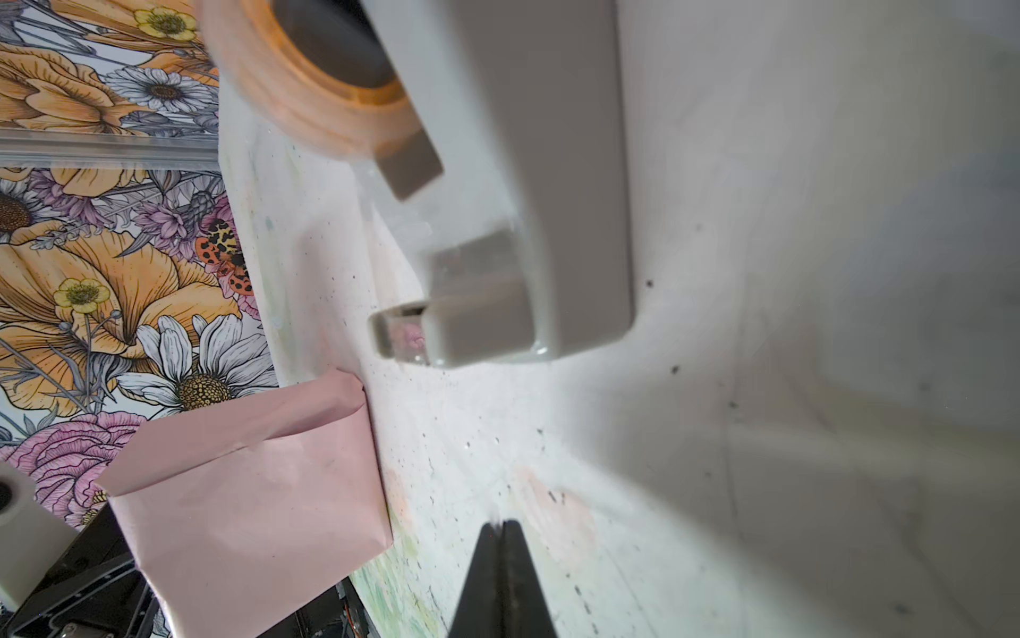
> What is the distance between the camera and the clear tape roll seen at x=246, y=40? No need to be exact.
In this image, the depth of the clear tape roll seen at x=246, y=40 is roughly 6 cm.
